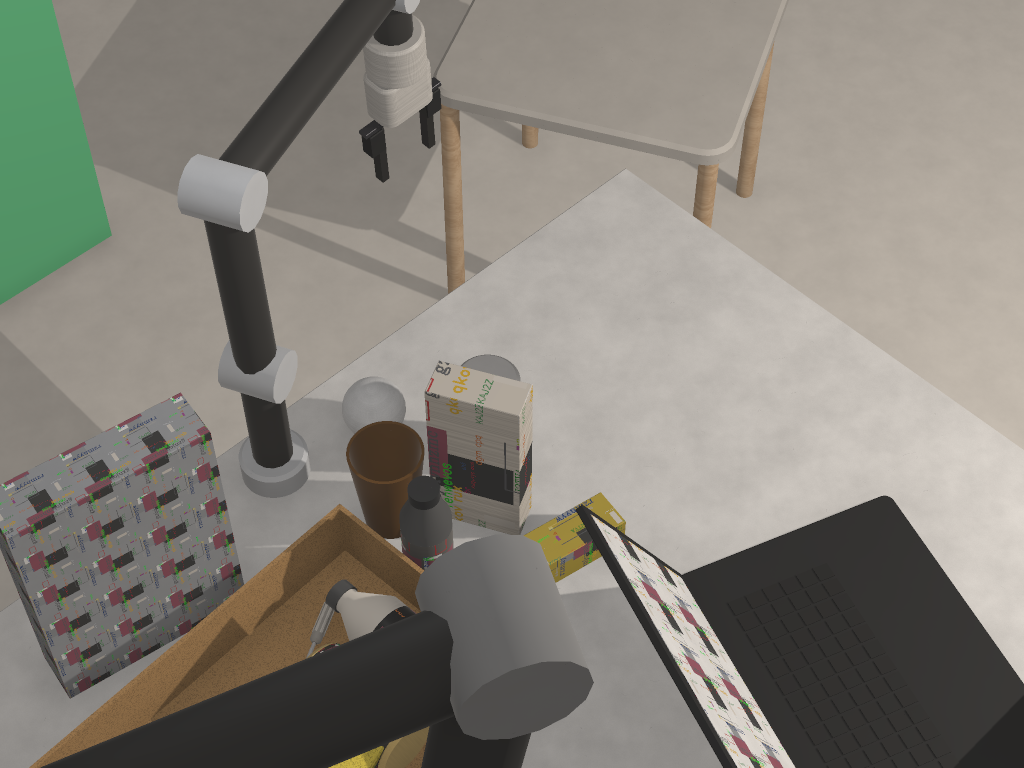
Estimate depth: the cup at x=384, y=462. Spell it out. one hundred eighty-one centimetres
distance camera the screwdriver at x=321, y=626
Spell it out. one hundred seventy-four centimetres
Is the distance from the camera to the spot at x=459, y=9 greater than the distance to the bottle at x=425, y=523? yes
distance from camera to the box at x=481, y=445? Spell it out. one hundred seventy-two centimetres
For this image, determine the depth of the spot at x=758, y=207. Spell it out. three hundred three centimetres
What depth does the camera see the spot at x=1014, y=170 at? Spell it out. three hundred eight centimetres
